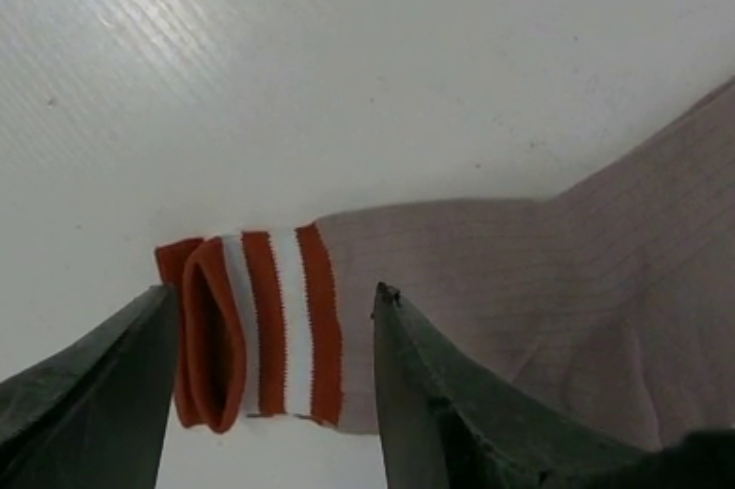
Operator: To reach the cuff, does the sock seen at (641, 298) need to go left or right, judging by the image?
Robot: left
Operator: Determine whether a 2.7 inches forward translation of the gripper leaves the fingertips short of the point level with the cuff.
Robot: no
